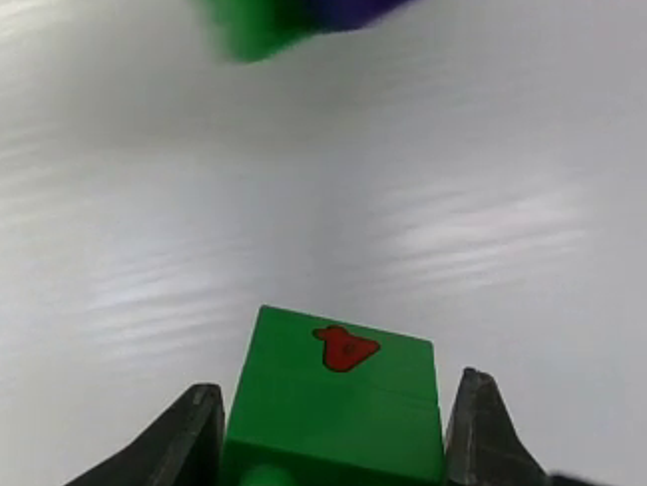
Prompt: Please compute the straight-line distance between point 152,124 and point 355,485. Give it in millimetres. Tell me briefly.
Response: The distance of point 152,124 from point 355,485 is about 119 millimetres.

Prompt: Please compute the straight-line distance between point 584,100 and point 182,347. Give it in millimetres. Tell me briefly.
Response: The distance of point 584,100 from point 182,347 is about 131 millimetres.

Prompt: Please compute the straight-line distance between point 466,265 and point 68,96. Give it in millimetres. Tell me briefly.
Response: The distance of point 466,265 from point 68,96 is about 119 millimetres.

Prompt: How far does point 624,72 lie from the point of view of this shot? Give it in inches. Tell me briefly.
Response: The camera is separated from point 624,72 by 8.7 inches.

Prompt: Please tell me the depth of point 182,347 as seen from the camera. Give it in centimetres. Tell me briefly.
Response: The z-distance from the camera to point 182,347 is 22.1 centimetres.

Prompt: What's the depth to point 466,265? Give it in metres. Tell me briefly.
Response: Point 466,265 sits 0.232 metres from the camera.

